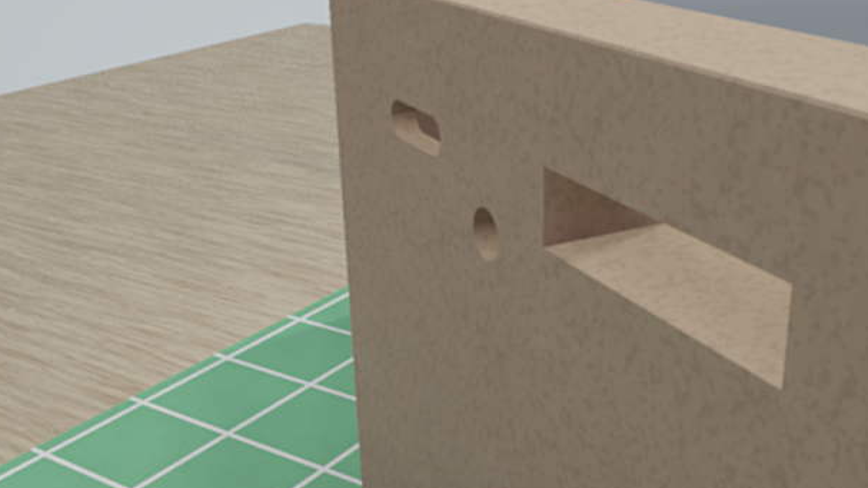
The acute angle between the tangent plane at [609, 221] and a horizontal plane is 90 deg.
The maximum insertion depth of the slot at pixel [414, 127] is 0.5 cm.
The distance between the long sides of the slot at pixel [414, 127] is 0.7 cm.
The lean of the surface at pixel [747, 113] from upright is 0 deg.
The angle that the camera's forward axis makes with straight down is 70 deg.
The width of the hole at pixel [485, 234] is 1.0 cm.
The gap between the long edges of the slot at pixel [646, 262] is 1.3 cm.
